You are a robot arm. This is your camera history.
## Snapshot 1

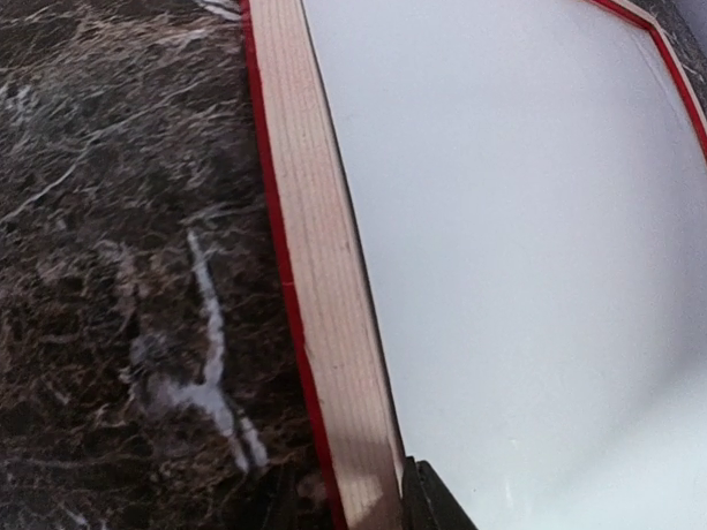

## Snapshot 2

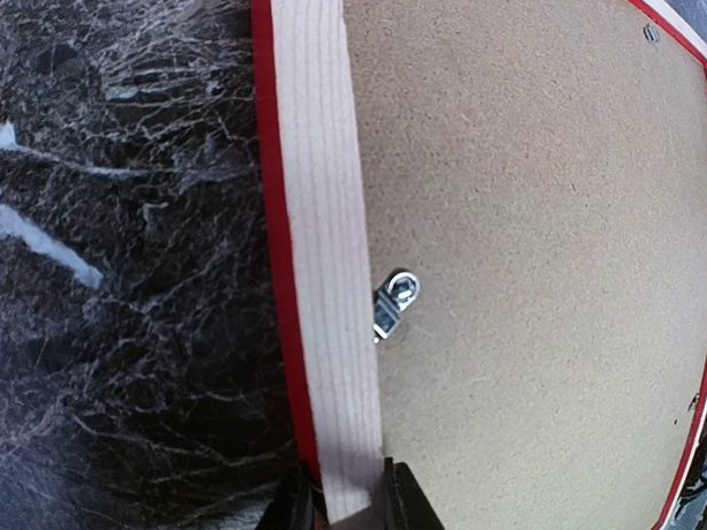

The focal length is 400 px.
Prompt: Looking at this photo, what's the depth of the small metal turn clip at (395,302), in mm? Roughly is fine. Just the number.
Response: 93

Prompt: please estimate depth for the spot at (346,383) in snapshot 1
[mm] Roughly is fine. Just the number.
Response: 98

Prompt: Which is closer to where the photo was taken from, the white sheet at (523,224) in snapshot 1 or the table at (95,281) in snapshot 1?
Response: table

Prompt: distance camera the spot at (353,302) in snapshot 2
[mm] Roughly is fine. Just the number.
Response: 80

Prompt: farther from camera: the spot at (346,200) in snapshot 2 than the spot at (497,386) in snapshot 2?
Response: no

